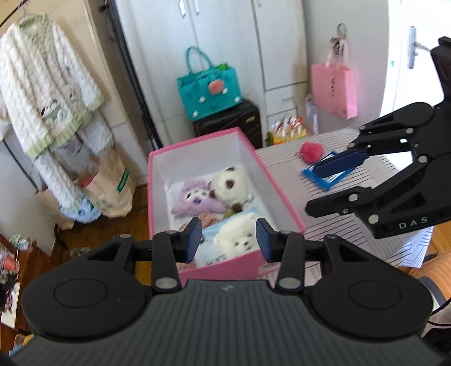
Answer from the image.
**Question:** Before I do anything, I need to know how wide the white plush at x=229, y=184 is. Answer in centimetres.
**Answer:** I'd put it at 7.9 cm.

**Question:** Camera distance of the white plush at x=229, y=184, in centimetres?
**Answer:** The white plush at x=229, y=184 sits about 40.3 cm away.

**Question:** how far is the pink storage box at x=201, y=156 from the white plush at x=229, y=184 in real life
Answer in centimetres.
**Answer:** Just about 11.8 cm.

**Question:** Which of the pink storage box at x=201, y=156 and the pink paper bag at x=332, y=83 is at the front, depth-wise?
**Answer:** The pink storage box is the nearer one.

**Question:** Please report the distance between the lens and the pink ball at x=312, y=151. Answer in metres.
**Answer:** I'd estimate 0.489 m.

